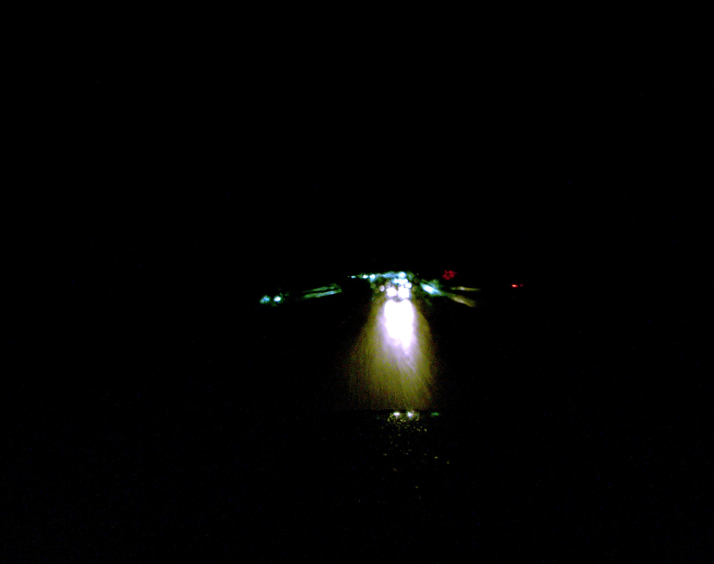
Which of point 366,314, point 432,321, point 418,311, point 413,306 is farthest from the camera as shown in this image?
point 413,306

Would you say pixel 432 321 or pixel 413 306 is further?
pixel 413 306

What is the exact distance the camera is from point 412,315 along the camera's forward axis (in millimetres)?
11663

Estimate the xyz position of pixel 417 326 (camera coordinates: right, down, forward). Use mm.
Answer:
(2137, 1494, 9045)

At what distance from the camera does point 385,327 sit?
9.03 m

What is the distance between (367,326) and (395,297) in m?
13.2

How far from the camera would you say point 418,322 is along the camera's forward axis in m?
9.94

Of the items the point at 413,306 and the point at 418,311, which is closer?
the point at 418,311

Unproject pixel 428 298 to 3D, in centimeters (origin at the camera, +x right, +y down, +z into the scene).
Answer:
(561, 107, 2006)

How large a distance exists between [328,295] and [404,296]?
7.37 meters

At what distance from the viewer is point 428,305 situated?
15.8 m

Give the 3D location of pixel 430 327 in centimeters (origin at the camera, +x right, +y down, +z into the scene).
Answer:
(254, 150, 884)

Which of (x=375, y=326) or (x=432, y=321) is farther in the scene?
(x=432, y=321)

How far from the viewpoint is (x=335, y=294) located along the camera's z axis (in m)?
25.1

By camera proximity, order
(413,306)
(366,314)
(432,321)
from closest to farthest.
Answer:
(432,321) → (366,314) → (413,306)

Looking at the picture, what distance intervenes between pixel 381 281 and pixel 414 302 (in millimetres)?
42963

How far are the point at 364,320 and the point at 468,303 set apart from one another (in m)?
4.76

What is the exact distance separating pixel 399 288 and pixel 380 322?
12751 millimetres

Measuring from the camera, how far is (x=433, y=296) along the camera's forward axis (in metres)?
21.7

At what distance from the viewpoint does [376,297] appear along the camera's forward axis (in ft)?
76.3

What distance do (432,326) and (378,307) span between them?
645 centimetres

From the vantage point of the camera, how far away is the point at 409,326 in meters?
8.94

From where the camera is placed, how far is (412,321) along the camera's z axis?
10.2 metres
